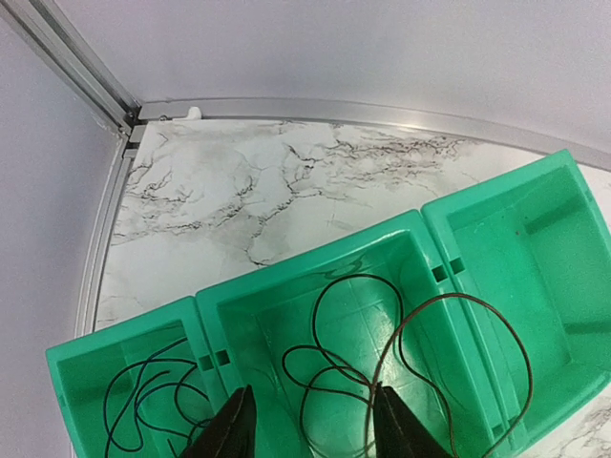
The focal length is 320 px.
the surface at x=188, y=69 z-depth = 0.255 meters
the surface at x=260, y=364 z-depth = 0.181 meters
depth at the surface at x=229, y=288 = 0.151 meters
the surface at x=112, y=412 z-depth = 0.168 meters
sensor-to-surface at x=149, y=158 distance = 0.269 meters
